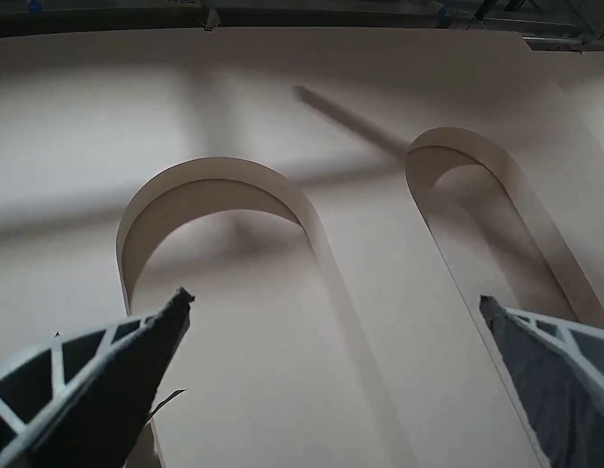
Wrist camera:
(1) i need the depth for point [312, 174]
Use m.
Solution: 1.947 meters.
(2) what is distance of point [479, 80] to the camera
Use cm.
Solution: 260.1 centimeters.
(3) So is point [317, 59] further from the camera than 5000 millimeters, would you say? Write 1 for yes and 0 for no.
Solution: 0
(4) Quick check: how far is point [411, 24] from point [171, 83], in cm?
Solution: 165.5 centimeters.
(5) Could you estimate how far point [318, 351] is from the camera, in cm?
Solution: 181.3 centimeters.
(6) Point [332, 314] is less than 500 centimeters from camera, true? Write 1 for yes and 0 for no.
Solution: 1
